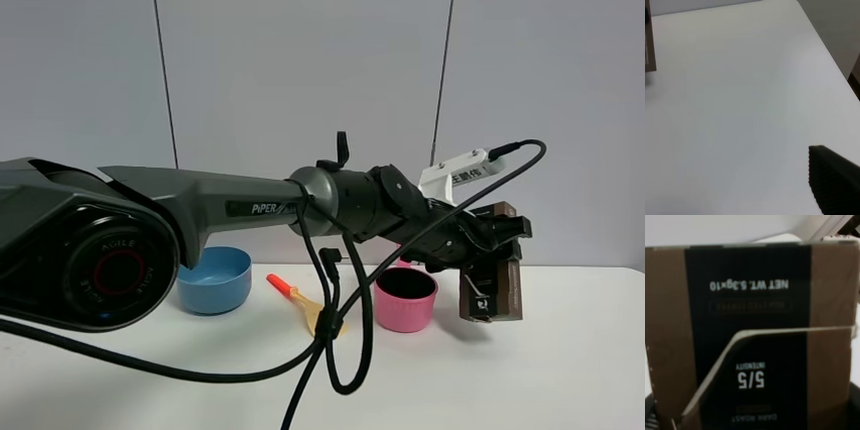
the box at pixel x=748, y=331 z-depth (centimeters): 7.0
the point at x=672, y=376 z-depth (centimeters): 7.3
the point at x=825, y=394 z-depth (centimeters): 7.8
the point at x=764, y=332 z-depth (centimeters): 7.0
the point at x=652, y=365 z-depth (centimeters): 7.2
the point at x=700, y=414 z-depth (centimeters): 7.7
